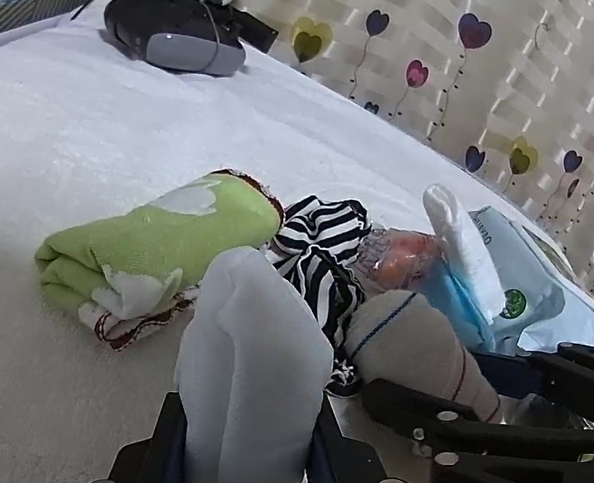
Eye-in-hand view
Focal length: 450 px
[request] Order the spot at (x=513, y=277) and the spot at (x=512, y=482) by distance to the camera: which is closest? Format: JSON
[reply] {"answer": "spot at (x=512, y=482)"}
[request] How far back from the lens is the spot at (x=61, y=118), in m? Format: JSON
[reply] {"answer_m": 0.251}
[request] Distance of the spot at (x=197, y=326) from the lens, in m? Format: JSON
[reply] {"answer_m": 0.099}
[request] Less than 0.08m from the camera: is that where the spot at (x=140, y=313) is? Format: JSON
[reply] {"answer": false}
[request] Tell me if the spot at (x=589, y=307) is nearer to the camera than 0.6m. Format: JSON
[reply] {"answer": true}
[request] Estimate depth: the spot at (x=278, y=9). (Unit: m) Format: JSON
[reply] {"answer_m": 0.608}
